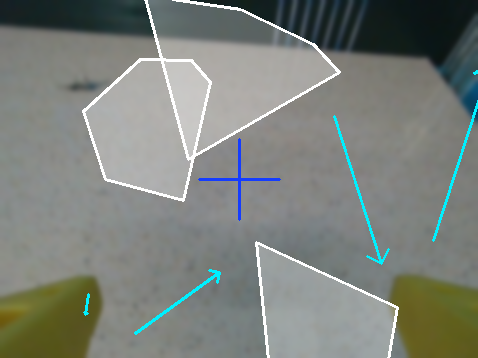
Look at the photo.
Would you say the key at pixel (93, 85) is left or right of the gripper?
Left, that's it.

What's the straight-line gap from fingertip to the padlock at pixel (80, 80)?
Estimated at 35.0 centimetres.

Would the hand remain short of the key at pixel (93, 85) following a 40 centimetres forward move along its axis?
No

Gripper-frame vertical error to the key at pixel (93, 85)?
2.3 centimetres up in the wrist view.

